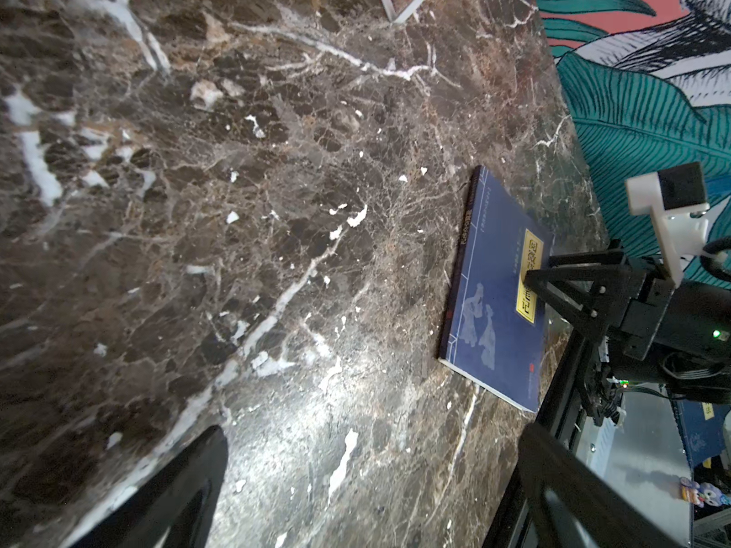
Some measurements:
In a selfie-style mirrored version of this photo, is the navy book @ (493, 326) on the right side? No
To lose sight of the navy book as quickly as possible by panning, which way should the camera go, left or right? Left
